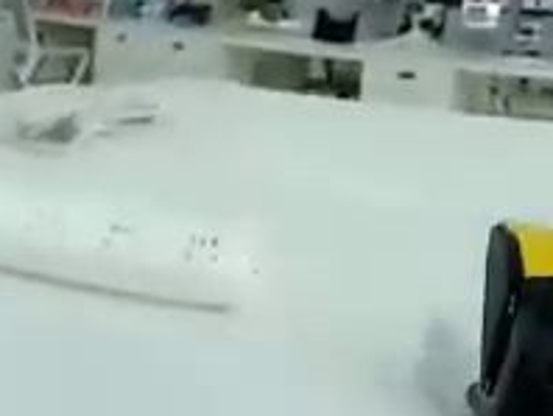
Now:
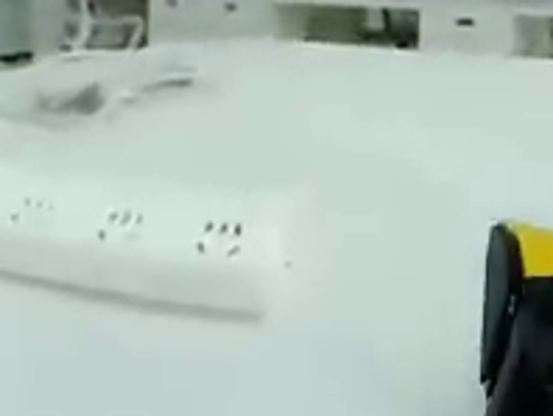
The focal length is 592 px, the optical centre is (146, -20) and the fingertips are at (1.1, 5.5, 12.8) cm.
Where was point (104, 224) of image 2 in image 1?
[107, 234]
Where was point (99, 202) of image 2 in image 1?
[101, 217]
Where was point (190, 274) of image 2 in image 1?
[181, 277]
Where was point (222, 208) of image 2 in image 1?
[202, 228]
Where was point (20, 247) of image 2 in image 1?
[37, 252]
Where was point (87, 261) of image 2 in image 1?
[94, 265]
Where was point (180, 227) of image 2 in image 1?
[169, 239]
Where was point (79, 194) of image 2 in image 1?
[82, 210]
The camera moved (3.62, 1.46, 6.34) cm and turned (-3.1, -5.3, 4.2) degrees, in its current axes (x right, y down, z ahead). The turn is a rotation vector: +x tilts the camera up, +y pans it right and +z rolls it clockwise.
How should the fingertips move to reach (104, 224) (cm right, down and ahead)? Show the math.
Match in image 1: (107, 234)
Lens distortion: large, but it has little effect on this depth
Without the rotation = (107, 234) rotated by (3.1, 5.3, -4.2) degrees = (179, 197)
Parallax in x = 179 - 104 = 75 px
Pixels from centre = 179 - 146 = 33 px
Depth = (focal length * move right - pixels from centre * move ahead) / parallax = (592 * 3.62 - 33 * 6.34) / 75 = (2143.04 - 209.22) / 75 = 1933.82 / 75 = 25.8 cm
Right of the camera ~ -1.9 cm
Down from the camera ~ 11.3 cm
Offset = (right, down, depth) - fingertips = (-1.9, 11.3, 25.8) - (1.1, 5.5, 12.8) = (-3.0, 5.8, 13.0) cm
Is that point where the fingertips would close? no
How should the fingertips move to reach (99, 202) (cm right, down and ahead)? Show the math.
Match in image 1: (101, 217)
Lens distortion: large, but it has little effect on this depth
Without the rotation = (101, 217) rotated by (3.1, 5.3, -4.2) degrees = (172, 181)
Parallax in x = 172 - 99 = 73 px
Pixels from centre = 172 - 146 = 26 px
Depth = (focal length * move right - pixels from centre * move ahead) / parallax = (592 * 3.62 - 26 * 6.34) / 73 = (2143.04 - 164.84) / 73 = 1978.2 / 73 = 27.1 cm
Right of the camera ~ -2.3 cm
Down from the camera ~ 10.7 cm
Offset = (right, down, depth) - fingertips = (-2.3, 10.7, 27.1) - (1.1, 5.5, 12.8) = (-3.4, 5.2, 14.3) cm
Is that point where the fingertips would close? no
